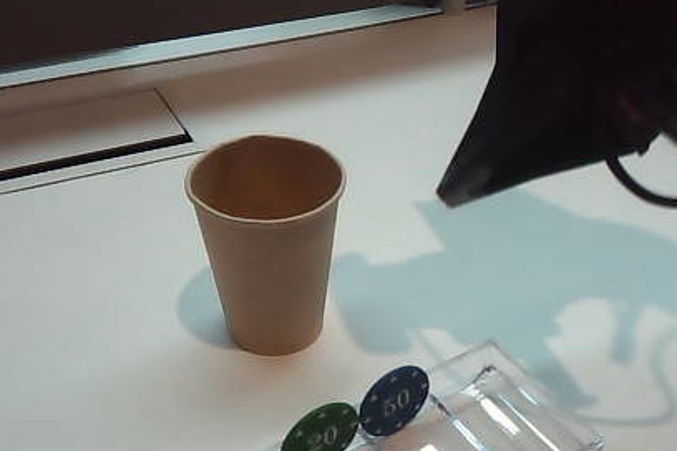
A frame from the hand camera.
The distance between the lens and the cup is 387 millimeters.
The distance between the lens and the green chip at <326, 430> is 318 millimeters.
The distance between the lens and the blue chip at <392, 403> is 336 millimeters.
Judging from the image, the cup is about 107 millimeters long.
